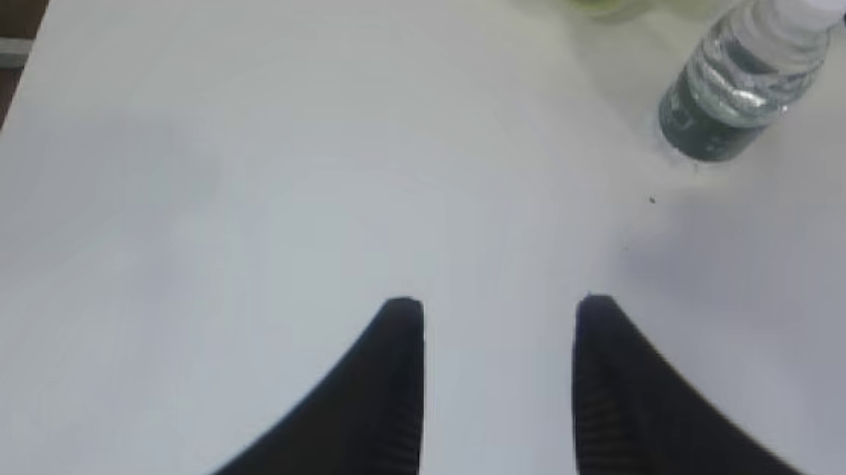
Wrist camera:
Would moving the gripper 500 millimeters in its pointing direction leave it still before the bottle? Answer: Nope
Is the gripper more to the left than the bottle is? Answer: Yep
